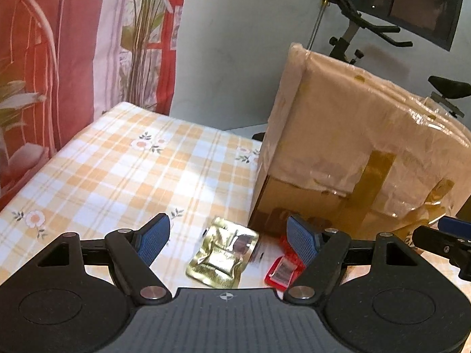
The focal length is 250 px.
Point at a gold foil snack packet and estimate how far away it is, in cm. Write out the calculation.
Position in the image: (221, 256)
Edge pixels: (200, 245), (246, 265)
Apparent size = √((246 - 200)² + (265 - 245)²) = 50 px
Physical size ≈ 5.6 cm
Distance from the camera = focal length · physical size / apparent size = 250 · 5.6 / 50 = 28.0 cm
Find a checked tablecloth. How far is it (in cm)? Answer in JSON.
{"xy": [115, 173], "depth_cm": 34.4}
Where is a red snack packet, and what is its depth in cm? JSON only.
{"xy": [283, 271], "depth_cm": 26.7}
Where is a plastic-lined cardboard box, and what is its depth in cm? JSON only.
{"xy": [361, 146], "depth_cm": 22.3}
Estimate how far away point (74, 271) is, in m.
0.063
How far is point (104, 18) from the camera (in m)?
0.391
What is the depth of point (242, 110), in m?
1.525
